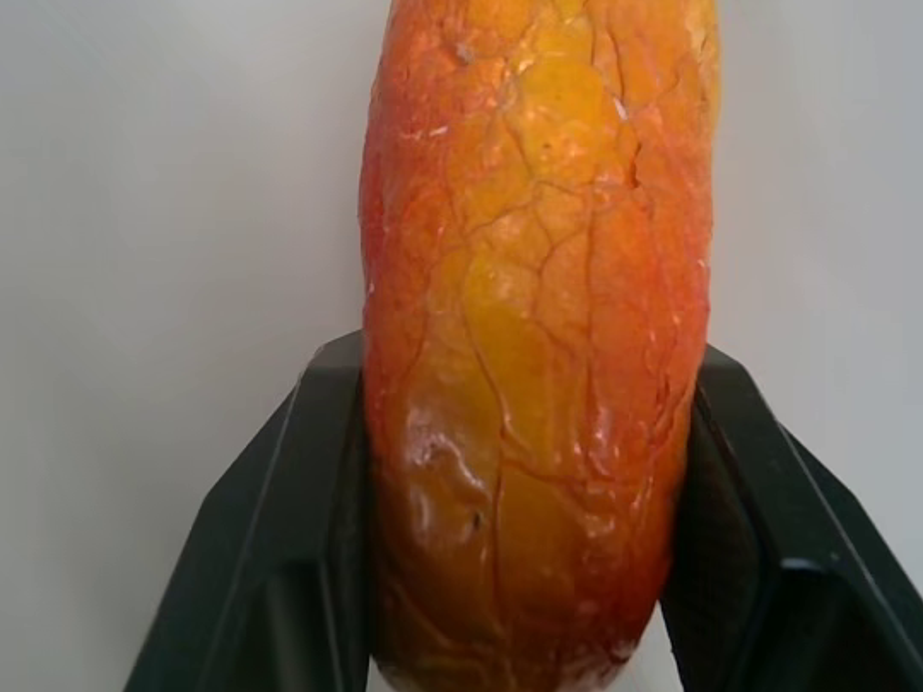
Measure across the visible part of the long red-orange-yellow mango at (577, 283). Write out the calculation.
Real size ≈ 3.3 cm
Edges: (368, 283), (708, 283)
Size in pixels = 708 − 368 = 340 px
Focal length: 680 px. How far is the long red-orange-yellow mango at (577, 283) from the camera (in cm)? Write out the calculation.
Distance = focal length × real size / size in pixels = 680 × 3.3 / 340 = 6.6 cm
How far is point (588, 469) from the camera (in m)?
0.058
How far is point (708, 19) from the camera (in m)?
0.071
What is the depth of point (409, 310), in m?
0.062
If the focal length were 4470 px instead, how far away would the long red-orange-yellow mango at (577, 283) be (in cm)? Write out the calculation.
Distance = focal length × real size / size in pixels = 4470 × 3.3 / 340 = 43.4 cm
